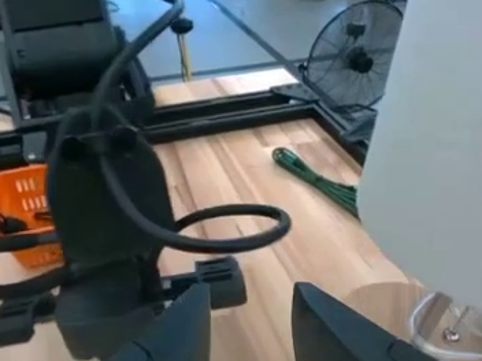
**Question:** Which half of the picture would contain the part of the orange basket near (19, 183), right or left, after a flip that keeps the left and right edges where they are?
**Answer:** Left

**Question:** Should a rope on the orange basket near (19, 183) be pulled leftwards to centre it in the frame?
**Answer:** No

